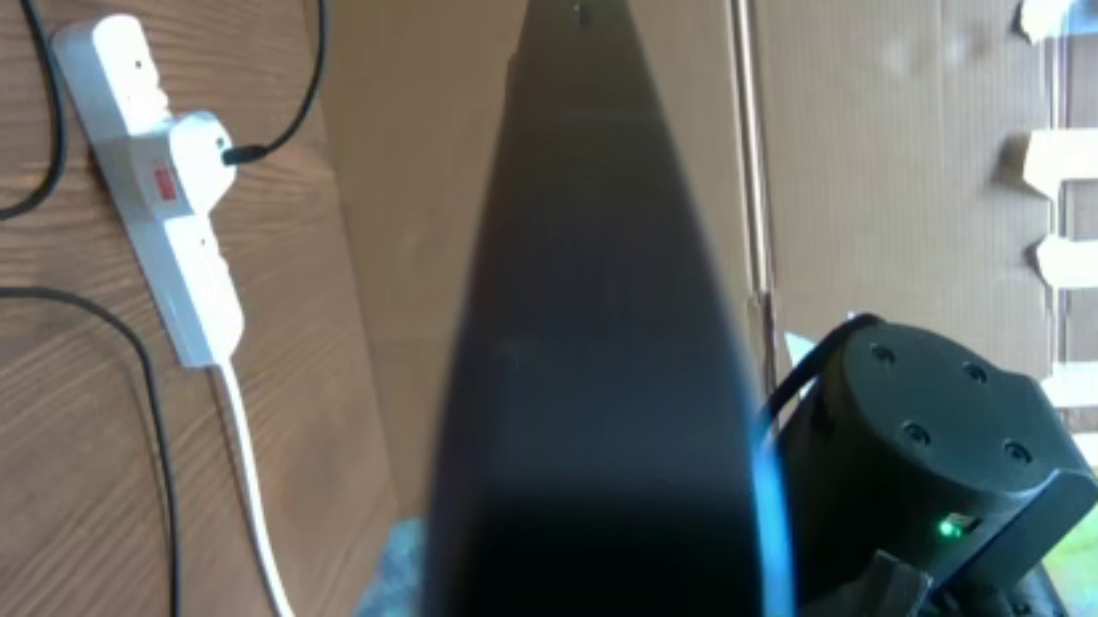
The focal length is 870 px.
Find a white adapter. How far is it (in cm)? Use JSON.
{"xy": [158, 150], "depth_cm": 45.3}
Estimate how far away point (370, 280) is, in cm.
94.9
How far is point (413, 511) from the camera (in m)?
1.03
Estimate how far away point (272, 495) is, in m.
0.65
